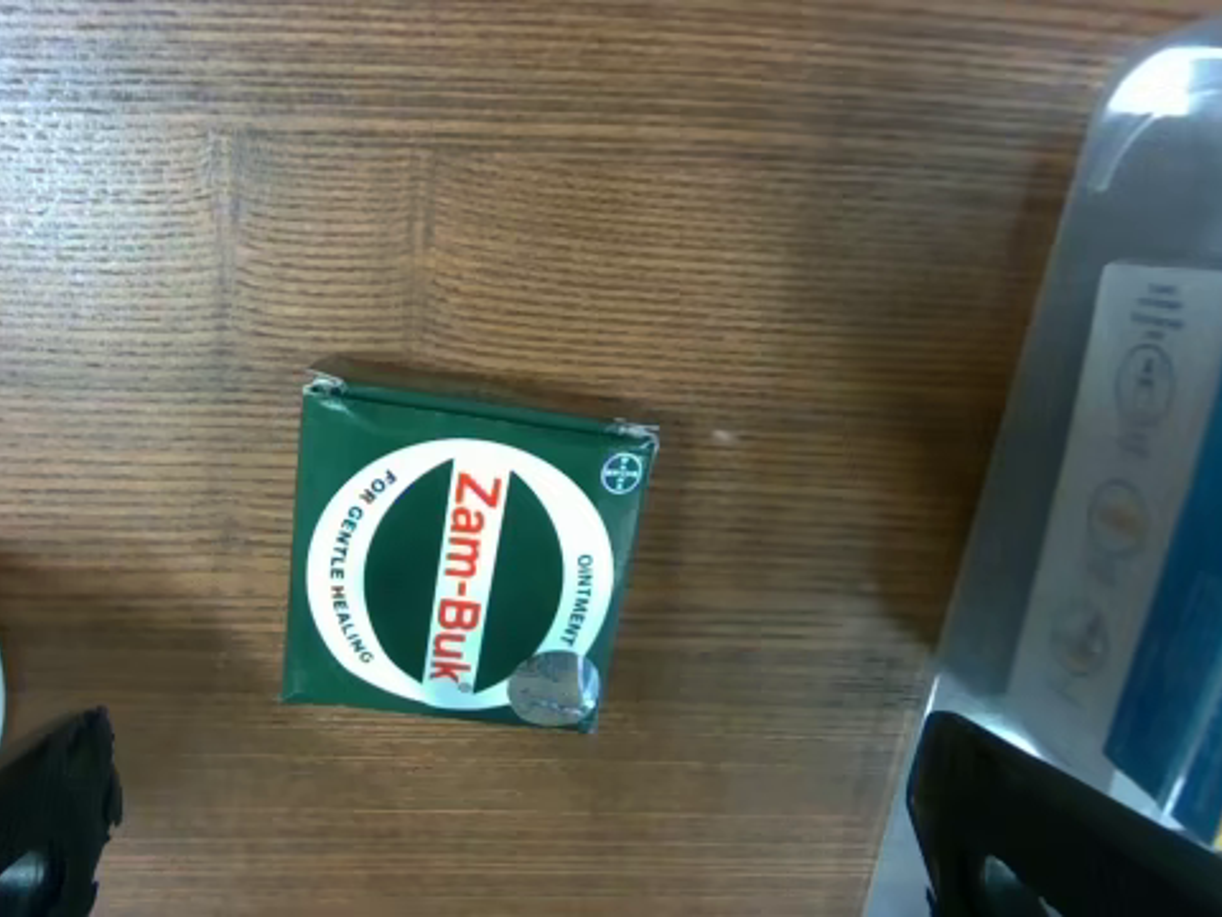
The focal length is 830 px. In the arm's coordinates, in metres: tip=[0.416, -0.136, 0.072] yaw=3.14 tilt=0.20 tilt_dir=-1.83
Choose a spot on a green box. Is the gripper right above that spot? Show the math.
Green box: at (469, 497)
Going straight down, the gripper lands at: (498, 565)
Offset right in the image ≈ -0.005 m
Offset up in the image ≈ 0.013 m
Image right, in the arm's axes = (cos(yaw), sin(yaw)) = (cos(3.14), sin(3.14)) = (-1.000, 0.002)
Image up, in the arm's axes = (-sin(yaw), cos(yaw)) = (-0.002, -1.000)
Move = offset right · image right + offset up · image up = -0.005 · (-1.000, 0.002) + 0.013 · (-0.002, -1.000) = (0.005, -0.013) m
Goal = tip + move = (0.416, -0.136) + (0.005, -0.013) = (0.421, -0.149) m
Length of the move = √(0.005² + (-0.013)²) = 0.014 m
Lined up (within 0.02 m)? 0.014 < 0.02, so yes
